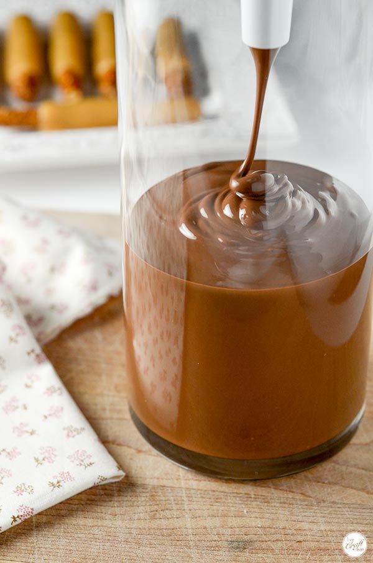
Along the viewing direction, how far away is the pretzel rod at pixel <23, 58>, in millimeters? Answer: 932
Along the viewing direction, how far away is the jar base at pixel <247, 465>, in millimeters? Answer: 504
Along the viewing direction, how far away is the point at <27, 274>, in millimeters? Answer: 592
